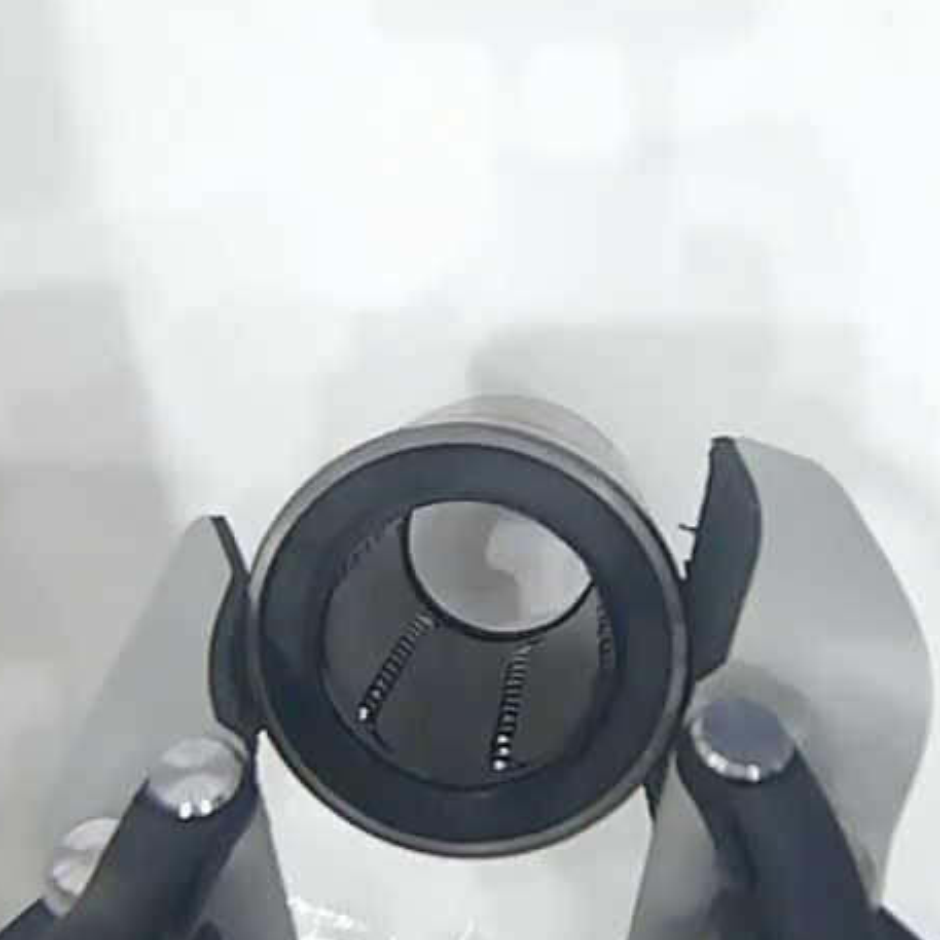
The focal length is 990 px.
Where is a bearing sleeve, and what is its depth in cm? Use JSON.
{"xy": [449, 737], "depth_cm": 12.7}
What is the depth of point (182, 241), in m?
0.188
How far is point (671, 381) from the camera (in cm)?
18.2
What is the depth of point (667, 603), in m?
0.106
